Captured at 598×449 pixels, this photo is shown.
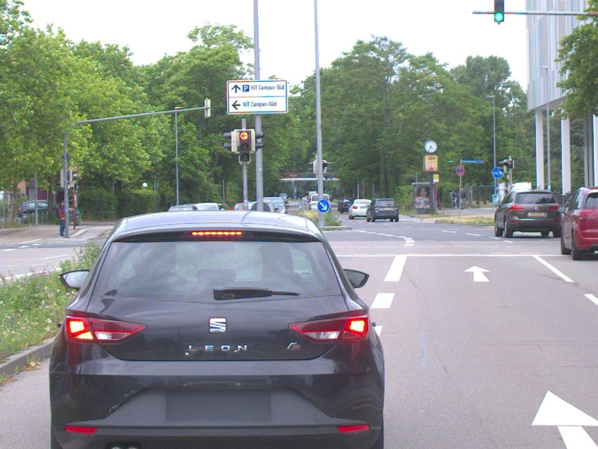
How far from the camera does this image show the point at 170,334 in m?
7.52

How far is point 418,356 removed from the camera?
16107 mm

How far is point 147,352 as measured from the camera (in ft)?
24.7

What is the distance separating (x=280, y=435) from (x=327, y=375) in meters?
0.38

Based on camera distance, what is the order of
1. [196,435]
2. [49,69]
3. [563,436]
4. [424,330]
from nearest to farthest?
[196,435] < [563,436] < [424,330] < [49,69]

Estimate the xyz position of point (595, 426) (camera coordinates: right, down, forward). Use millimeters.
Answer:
(2036, 1375, 11357)

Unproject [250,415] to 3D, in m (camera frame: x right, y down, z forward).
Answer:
(-0.23, 0.88, 7.61)

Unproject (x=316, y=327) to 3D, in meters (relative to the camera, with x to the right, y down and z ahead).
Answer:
(0.08, 0.47, 7.57)

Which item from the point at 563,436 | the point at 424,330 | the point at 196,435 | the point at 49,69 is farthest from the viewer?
the point at 49,69

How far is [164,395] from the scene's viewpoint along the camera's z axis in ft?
24.5

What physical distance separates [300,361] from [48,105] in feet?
233

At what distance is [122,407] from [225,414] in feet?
1.59

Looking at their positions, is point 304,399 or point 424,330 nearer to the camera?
point 304,399

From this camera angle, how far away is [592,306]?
23.0 meters

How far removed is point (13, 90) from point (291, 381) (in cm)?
6906

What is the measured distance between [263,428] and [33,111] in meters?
68.2

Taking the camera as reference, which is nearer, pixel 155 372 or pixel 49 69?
pixel 155 372

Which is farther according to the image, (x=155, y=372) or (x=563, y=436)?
(x=563, y=436)

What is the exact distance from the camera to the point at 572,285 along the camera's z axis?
2734cm

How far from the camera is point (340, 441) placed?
24.8 ft

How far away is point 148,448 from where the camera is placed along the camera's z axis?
7494mm

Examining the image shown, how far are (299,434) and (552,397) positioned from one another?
5742 millimetres

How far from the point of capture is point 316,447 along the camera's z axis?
7524mm
